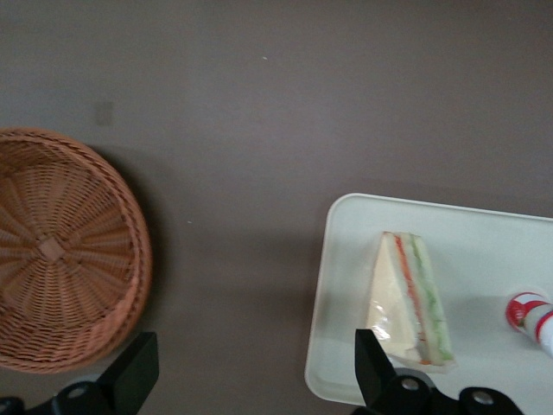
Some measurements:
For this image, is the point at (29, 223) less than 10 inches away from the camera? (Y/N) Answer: N
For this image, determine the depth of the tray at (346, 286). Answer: Close to 16.4 inches.
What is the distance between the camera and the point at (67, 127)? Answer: About 16.9 inches from the camera.
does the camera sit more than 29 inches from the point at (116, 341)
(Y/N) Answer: N
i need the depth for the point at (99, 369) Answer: 17.9 inches, roughly.
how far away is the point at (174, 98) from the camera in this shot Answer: Close to 16.4 inches.
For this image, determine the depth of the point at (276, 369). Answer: Depth: 17.2 inches.
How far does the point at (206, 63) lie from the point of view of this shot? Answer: 16.1 inches or so.
